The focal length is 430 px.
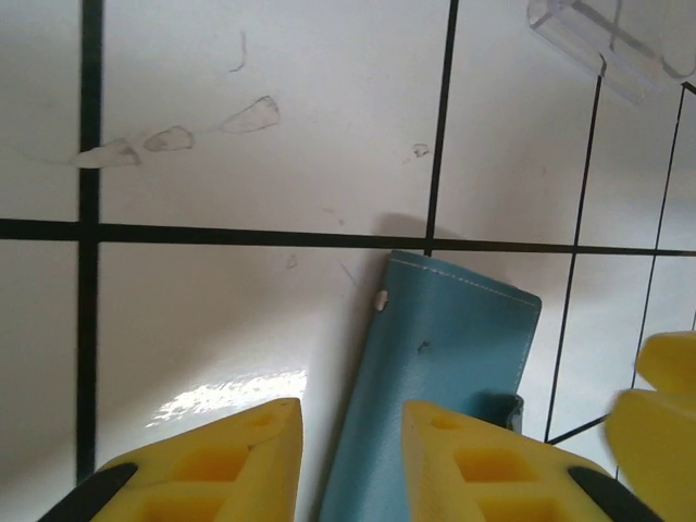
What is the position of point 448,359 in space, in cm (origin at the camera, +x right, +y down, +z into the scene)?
(3.1, 2.9, 12.9)

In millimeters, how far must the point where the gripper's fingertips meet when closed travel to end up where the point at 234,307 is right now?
41

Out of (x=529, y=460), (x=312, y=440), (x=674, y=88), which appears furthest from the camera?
(x=674, y=88)

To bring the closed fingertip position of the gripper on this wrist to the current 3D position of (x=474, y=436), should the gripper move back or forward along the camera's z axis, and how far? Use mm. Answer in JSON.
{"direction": "back", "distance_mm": 21}

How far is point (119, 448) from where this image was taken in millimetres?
98

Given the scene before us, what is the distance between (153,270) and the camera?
97 millimetres

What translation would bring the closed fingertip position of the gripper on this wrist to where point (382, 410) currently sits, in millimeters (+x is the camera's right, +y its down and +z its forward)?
(9, 7, 26)

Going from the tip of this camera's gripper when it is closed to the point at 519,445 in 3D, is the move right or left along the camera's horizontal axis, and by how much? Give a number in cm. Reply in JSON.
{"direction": "right", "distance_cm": 2.7}

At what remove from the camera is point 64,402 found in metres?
0.090

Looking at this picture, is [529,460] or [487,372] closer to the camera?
[529,460]

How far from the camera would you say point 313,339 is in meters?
0.125

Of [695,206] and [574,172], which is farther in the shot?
[695,206]

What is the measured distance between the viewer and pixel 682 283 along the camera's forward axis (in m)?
0.298

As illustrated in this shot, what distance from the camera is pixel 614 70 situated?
0.199m

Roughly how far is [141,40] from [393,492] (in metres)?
0.132

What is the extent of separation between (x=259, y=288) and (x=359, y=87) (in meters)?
0.063

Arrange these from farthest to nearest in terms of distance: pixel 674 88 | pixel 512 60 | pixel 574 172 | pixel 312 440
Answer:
pixel 674 88, pixel 574 172, pixel 512 60, pixel 312 440

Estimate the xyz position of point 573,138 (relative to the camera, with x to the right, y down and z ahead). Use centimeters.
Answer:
(10.1, -5.5, 18.9)

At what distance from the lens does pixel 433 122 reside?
139 mm

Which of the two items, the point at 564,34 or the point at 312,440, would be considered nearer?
the point at 312,440

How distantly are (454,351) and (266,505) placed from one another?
8.2 centimetres

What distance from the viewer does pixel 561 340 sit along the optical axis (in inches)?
8.28

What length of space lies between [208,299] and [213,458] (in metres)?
0.043

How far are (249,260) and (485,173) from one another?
0.313 ft

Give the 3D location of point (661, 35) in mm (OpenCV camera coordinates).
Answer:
(164, -119, 222)

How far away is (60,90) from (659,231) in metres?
0.306

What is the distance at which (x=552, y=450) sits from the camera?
0.068 metres
